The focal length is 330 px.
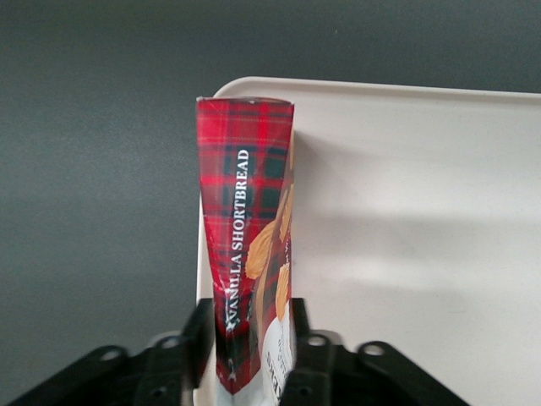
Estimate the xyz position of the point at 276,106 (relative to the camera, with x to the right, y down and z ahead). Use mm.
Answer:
(2, -42, 136)

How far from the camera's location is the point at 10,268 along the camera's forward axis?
24.5 centimetres

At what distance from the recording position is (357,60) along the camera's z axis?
0.232 meters

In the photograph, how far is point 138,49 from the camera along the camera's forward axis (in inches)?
9.15

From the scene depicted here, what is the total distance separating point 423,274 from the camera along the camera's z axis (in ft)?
0.793

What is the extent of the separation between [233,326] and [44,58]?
23.6 centimetres

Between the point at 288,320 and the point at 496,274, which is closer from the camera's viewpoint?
the point at 288,320

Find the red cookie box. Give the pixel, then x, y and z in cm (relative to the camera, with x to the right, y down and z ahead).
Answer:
(245, 254), at (-1.1, 1.9, 13.3)

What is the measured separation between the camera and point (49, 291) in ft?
0.807

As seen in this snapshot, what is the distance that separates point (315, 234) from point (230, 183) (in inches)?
4.82

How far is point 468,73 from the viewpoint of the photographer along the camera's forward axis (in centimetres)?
23.3

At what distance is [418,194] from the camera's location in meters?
0.237

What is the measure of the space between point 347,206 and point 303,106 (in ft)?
0.257

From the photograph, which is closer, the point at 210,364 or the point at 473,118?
the point at 210,364

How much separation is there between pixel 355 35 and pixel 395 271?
17.3 centimetres

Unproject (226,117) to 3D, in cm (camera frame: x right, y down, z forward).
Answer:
(-1.9, -3.6, 13.2)

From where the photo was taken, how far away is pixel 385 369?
9.7cm

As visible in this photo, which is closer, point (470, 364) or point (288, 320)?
point (288, 320)
